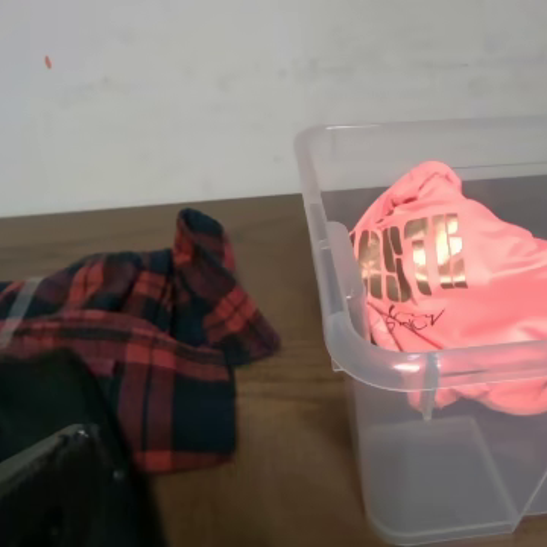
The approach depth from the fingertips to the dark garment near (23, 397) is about 0.127 metres.
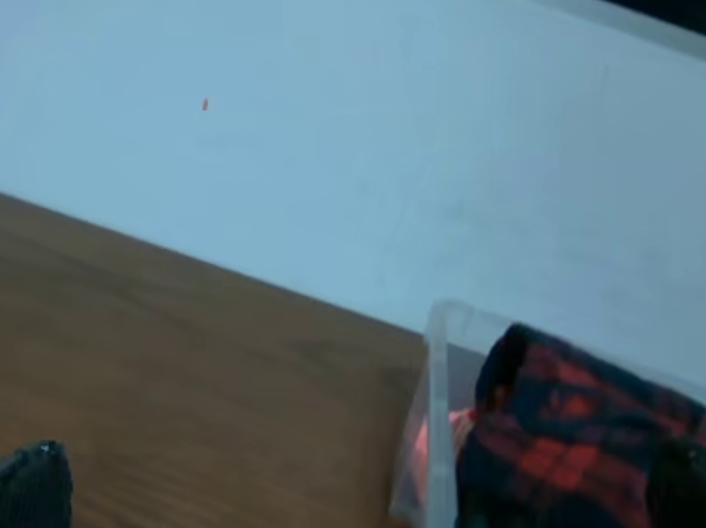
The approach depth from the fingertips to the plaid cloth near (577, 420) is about 0.182 metres.
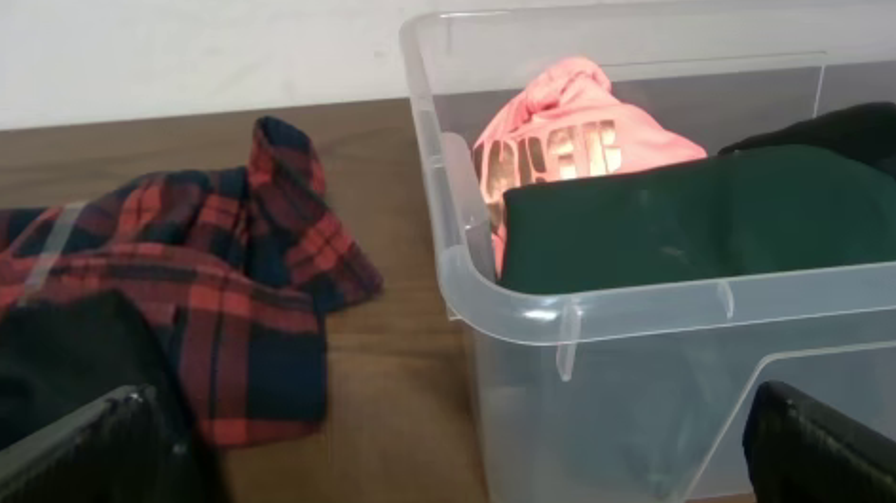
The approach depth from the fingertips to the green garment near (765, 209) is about 0.175 metres.
